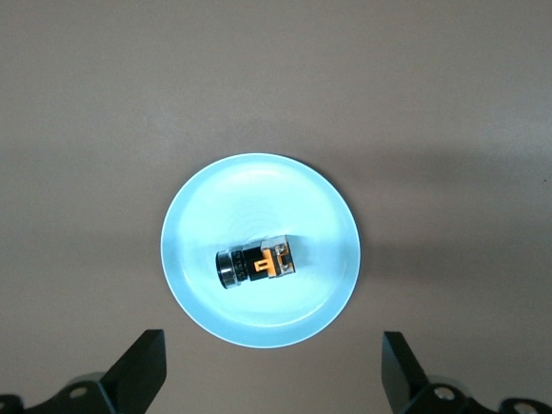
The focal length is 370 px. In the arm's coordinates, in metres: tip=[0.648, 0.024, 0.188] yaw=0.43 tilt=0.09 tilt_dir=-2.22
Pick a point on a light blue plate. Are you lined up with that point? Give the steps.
Light blue plate: at (246, 198)
Where the gripper would land: (301, 253)
Error right in the image ≈ -0.048 m
Error up in the image ≈ 0.053 m
Image right, in the arm's axes = (cos(yaw), sin(yaw)) = (cos(0.43), sin(0.43)) = (0.909, 0.417)
Image up, in the arm's axes = (-sin(yaw), cos(yaw)) = (-0.417, 0.909)
Move = error right × image right + error up × image up = -0.048 × (0.909, 0.417) + 0.053 × (-0.417, 0.909) = (-0.066, 0.028) m
Goal = tip + move = (0.648, 0.024) + (-0.066, 0.028) = (0.582, 0.052) m
Distance to move = √((-0.066)² + 0.028²) = 0.072 m
Lined up (within 0.02 m)? 0.072 ≥ 0.02, so no
